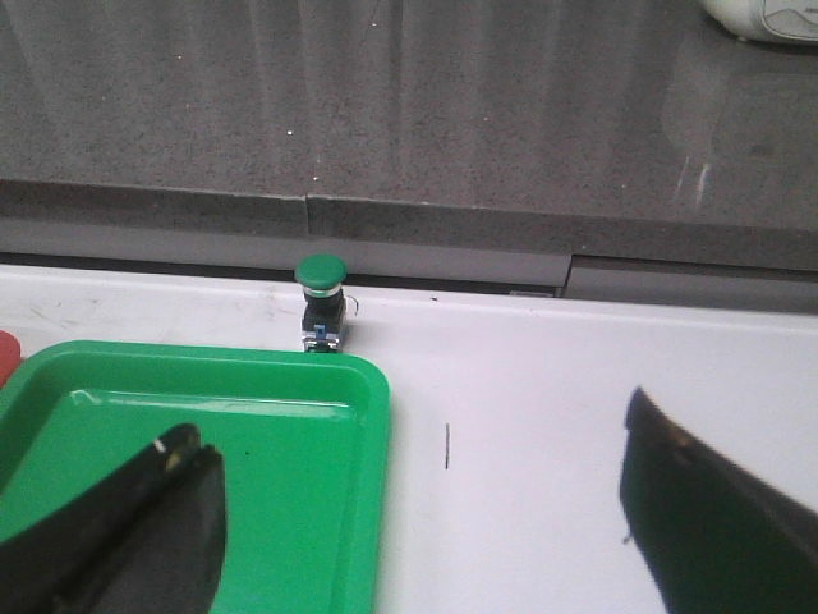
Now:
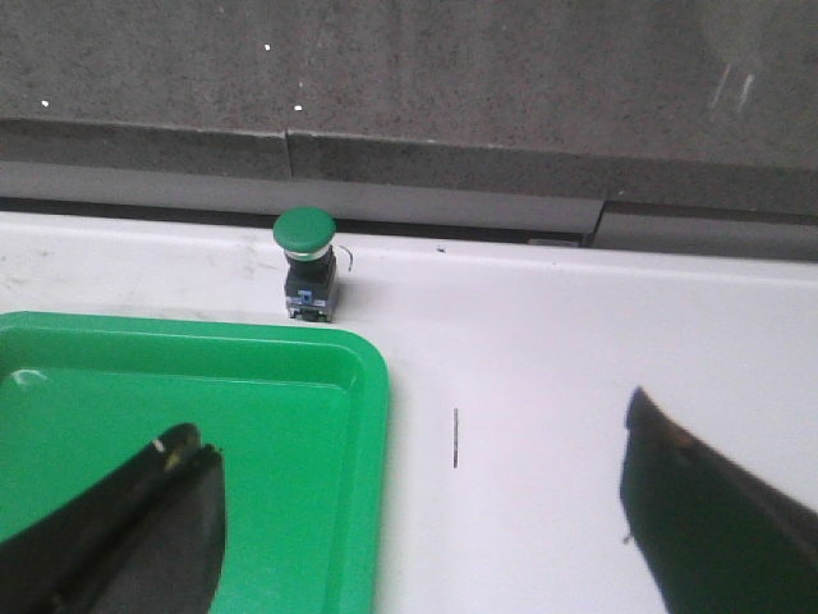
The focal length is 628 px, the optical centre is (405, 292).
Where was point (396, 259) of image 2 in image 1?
[396, 305]
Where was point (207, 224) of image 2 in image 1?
[233, 278]
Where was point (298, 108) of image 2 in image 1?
[316, 178]
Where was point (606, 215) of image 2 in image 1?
[574, 269]
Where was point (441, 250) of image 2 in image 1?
[434, 298]
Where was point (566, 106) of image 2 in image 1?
[537, 178]
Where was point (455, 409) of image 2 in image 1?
[447, 424]
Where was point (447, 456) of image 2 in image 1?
[440, 461]
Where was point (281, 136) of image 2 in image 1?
[302, 199]
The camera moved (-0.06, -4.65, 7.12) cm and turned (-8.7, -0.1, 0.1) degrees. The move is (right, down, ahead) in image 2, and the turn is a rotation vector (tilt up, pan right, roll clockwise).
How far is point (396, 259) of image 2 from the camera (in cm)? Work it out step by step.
In image 1: (396, 305)
Lens distortion: small
With the camera's turn undone = (396, 305) rotated by (8.7, 0.1, -0.1) degrees = (397, 209)
Disparity in y = 209 - 259 = -50 px
Pixels from centre = 209 - 292 = -83 px
Depth = (focal length * move down - pixels from centre * move ahead) / disparity = (628 * (-4.65) - (-83) * 7.12) / (-50) = (-2920.2 - (-590.96)) / (-50) = -2329.24 / (-50) = 46.6 cm
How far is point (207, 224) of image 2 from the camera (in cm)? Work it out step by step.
In image 1: (233, 278)
Lens distortion: small
With the camera's turn undone = (233, 278) rotated by (8.7, 0.1, -0.1) degrees = (231, 182)
Disparity in y = 182 - 224 = -42 px
Pixels from centre = 182 - 292 = -110 px
Depth = (focal length * move down - pixels from centre * move ahead) / disparity = (628 * (-4.65) - (-110) * 7.12) / (-42) = (-2920.2 - (-783.2)) / (-42) = -2137 / (-42) = 50.9 cm
